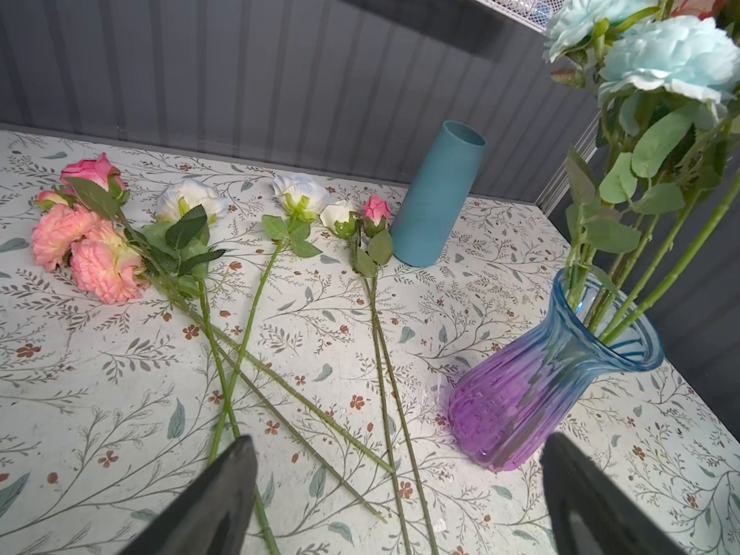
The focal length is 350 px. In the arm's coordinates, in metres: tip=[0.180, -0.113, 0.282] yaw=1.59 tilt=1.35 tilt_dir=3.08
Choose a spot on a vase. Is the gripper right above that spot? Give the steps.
Vase: pixel (513, 398)
Going straight down, the gripper lands: below the picture
Offset right in the picture ≈ 0.183 m
Offset up in the picture ≈ 0.136 m
Picture right, in the arm's axes = (cos(yaw), sin(yaw)) = (cos(1.59), sin(1.59)) = (-0.019, 1.000)
Picture up, in the arm's axes = (-sin(yaw), cos(yaw)) = (-1.000, -0.019)
Move = offset right × picture right + offset up × picture up = 0.183 × (-0.019, 1.000) + 0.136 × (-1.000, -0.019) = (-0.139, 0.180) m
Goal = tip + move = (0.180, -0.113) + (-0.139, 0.180) = (0.041, 0.067) m
Length of the move = √((-0.139)² + 0.180²) = 0.227 m
Lined up (within 0.02 m)? 0.227 ≥ 0.02, so no
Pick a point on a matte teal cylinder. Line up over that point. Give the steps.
Matte teal cylinder: pixel (441, 186)
Going straight down, the gripper lands: below the picture
Offset right in the picture ≈ 0.116 m
Offset up in the picture ≈ 0.407 m
Picture right, in the arm's axes = (cos(yaw), sin(yaw)) = (cos(1.59), sin(1.59)) = (-0.019, 1.000)
Picture up, in the arm's axes = (-sin(yaw), cos(yaw)) = (-1.000, -0.019)
Move = offset right × picture right + offset up × picture up = 0.116 × (-0.019, 1.000) + 0.407 × (-1.000, -0.019) = (-0.409, 0.108) m
Goal = tip + move = (0.180, -0.113) + (-0.409, 0.108) = (-0.229, -0.005) m
Length of the move = √((-0.409)² + 0.108²) = 0.423 m
Lined up before moving (within 0.02 m)? 0.423 ≥ 0.02, so no
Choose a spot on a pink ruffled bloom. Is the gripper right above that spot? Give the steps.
Pink ruffled bloom: pixel (65, 224)
Going straight down, the gripper lands: below the picture
Offset right in the picture ≈ -0.281 m
Offset up in the picture ≈ 0.253 m
Picture right, in the arm's axes = (cos(yaw), sin(yaw)) = (cos(1.59), sin(1.59)) = (-0.019, 1.000)
Picture up, in the arm's axes = (-sin(yaw), cos(yaw)) = (-1.000, -0.019)
Move = offset right × picture right + offset up × picture up = -0.281 × (-0.019, 1.000) + 0.253 × (-1.000, -0.019) = (-0.248, -0.286) m
Goal = tip + move = (0.180, -0.113) + (-0.248, -0.286) = (-0.068, -0.399) m
Length of the move = √((-0.248)² + (-0.286)²) = 0.379 m
Lined up (within 0.02 m)? 0.379 ≥ 0.02, so no
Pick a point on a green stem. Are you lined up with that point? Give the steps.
Green stem: pixel (615, 329)
Going straight down, the gripper lands: below the picture
Offset right in the picture ≈ 0.229 m
Offset up in the picture ≈ 0.152 m
Picture right, in the arm's axes = (cos(yaw), sin(yaw)) = (cos(1.59), sin(1.59)) = (-0.019, 1.000)
Picture up, in the arm's axes = (-sin(yaw), cos(yaw)) = (-1.000, -0.019)
Move = offset right × picture right + offset up × picture up = 0.229 × (-0.019, 1.000) + 0.152 × (-1.000, -0.019) = (-0.156, 0.226) m
Goal = tip + move = (0.180, -0.113) + (-0.156, 0.226) = (0.024, 0.113) m
Length of the move = √((-0.156)² + 0.226²) = 0.275 m
Lined up (within 0.02 m)? 0.275 ≥ 0.02, so no
